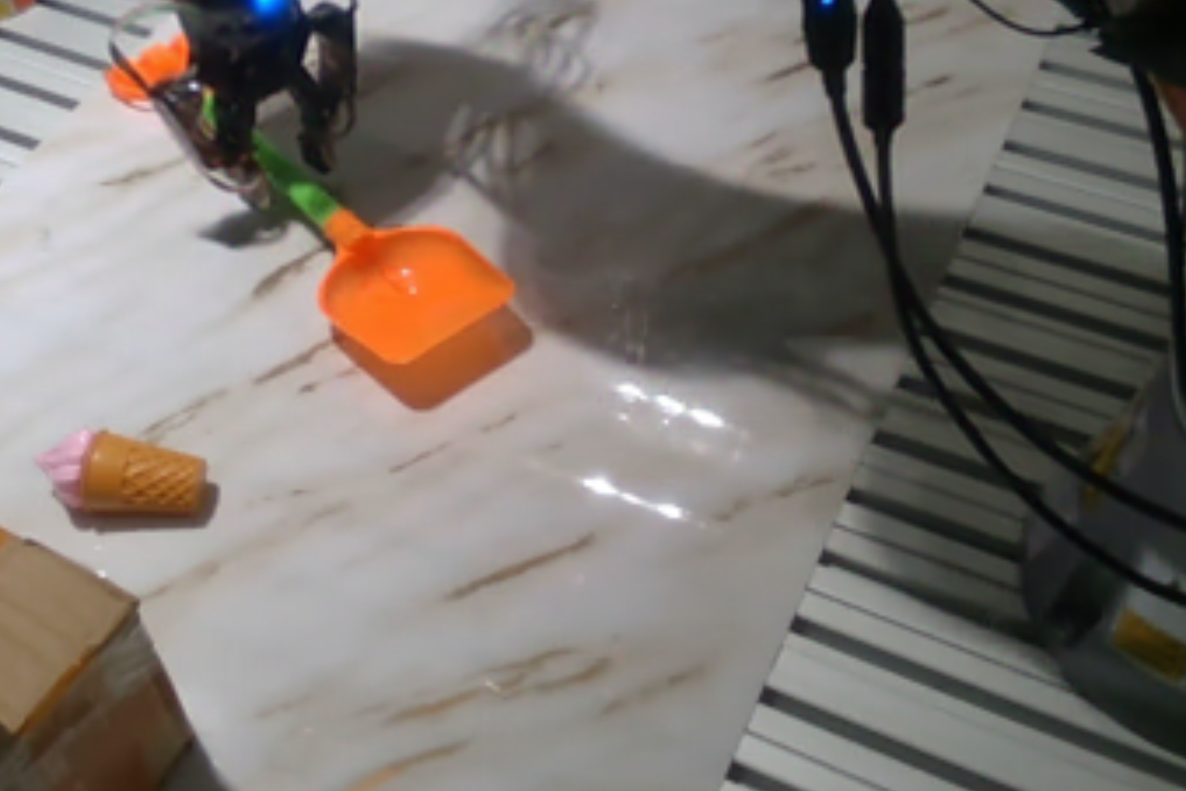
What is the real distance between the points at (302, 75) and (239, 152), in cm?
6.2
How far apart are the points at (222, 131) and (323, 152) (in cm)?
7.1
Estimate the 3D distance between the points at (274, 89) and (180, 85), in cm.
6.2
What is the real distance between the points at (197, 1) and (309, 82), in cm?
9.9
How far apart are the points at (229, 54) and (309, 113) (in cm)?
8.6
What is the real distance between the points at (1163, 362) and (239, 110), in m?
0.553
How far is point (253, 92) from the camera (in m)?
0.981
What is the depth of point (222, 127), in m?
1.007
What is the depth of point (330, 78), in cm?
104.0
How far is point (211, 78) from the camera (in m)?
0.965
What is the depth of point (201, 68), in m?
0.961
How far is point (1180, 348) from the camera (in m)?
0.696
